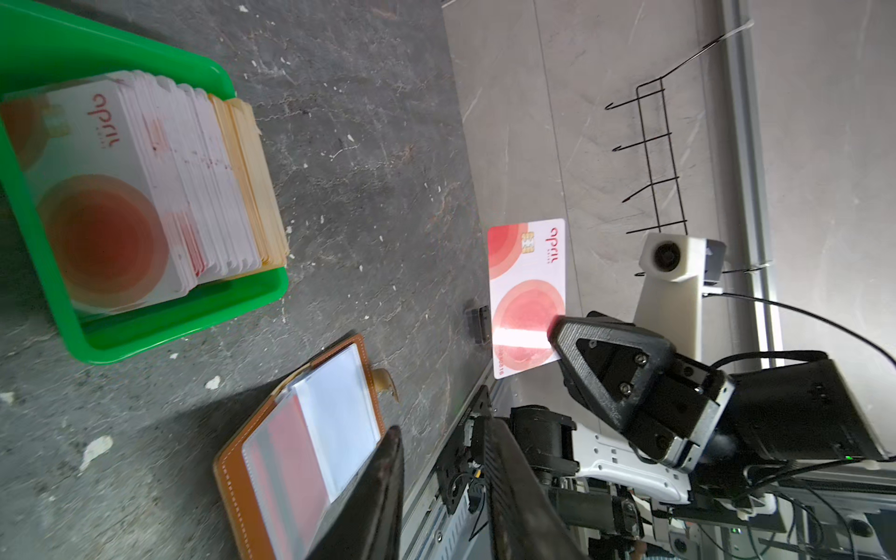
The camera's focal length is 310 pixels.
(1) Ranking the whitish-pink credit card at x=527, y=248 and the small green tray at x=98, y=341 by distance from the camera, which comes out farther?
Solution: My answer is the whitish-pink credit card.
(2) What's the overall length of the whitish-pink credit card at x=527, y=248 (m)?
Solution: About 0.084 m, I think.
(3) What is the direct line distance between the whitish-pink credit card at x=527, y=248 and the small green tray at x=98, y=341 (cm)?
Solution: I get 19.9 cm.
